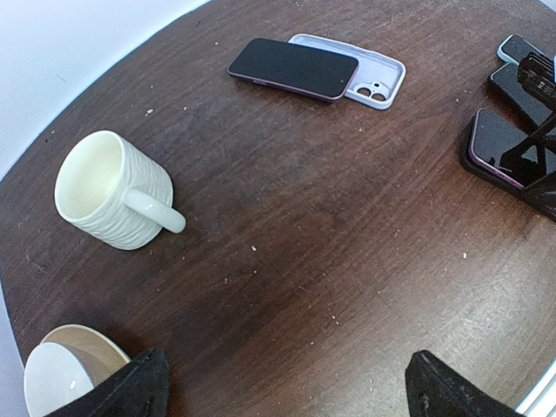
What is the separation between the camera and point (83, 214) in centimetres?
25.0

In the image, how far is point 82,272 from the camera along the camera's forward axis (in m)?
0.292

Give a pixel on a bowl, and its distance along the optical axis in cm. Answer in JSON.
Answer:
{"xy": [60, 377], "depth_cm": 19.2}

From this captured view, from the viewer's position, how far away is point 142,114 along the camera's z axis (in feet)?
1.169

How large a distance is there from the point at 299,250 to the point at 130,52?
0.442 m

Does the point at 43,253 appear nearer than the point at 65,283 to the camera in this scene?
No

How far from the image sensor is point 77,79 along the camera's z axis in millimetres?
413

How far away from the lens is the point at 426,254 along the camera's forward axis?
0.786ft

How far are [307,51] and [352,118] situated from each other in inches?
4.03

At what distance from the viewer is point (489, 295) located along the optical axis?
0.215 m

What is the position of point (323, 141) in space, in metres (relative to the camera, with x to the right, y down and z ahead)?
(0.046, -0.068, 0.294)

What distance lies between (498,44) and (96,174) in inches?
21.81

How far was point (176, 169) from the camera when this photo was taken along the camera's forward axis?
12.36 inches

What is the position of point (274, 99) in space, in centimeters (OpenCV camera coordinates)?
(-0.4, -12.4, 32.4)

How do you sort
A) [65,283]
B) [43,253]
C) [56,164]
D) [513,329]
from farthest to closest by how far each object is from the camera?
[56,164], [43,253], [65,283], [513,329]

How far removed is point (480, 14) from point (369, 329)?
0.501 meters

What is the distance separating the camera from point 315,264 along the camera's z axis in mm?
254

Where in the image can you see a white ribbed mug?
(104,192)

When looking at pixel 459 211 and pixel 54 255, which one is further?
pixel 54 255
